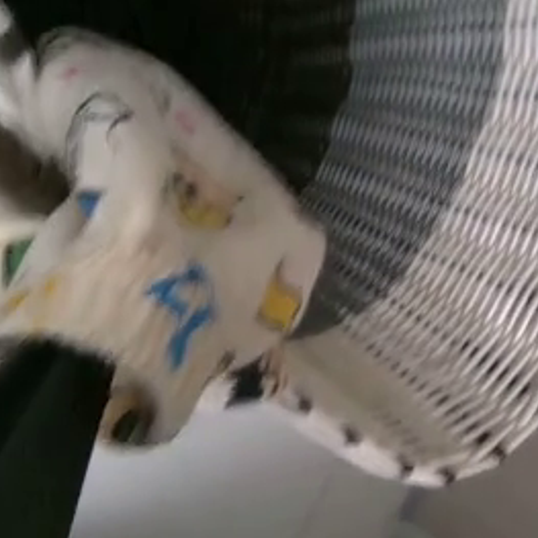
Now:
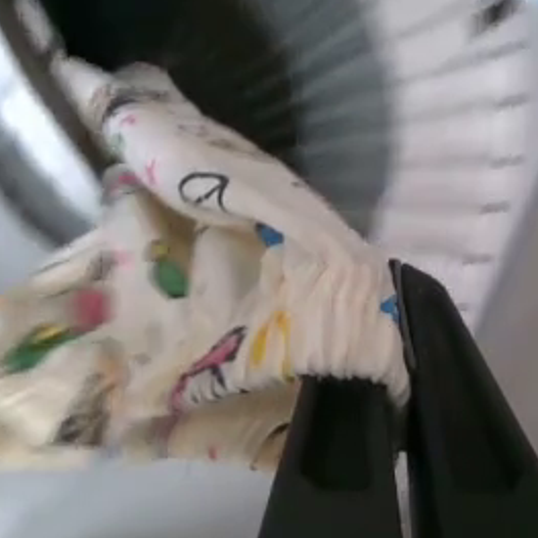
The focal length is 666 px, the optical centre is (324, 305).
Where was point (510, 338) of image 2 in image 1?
out of view
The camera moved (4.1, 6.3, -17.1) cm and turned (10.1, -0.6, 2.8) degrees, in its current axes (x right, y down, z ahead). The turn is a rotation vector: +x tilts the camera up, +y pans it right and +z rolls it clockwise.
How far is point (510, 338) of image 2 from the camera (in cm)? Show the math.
In image 1: out of view, so can't triangulate
Estimated depth ~ 111.0 cm
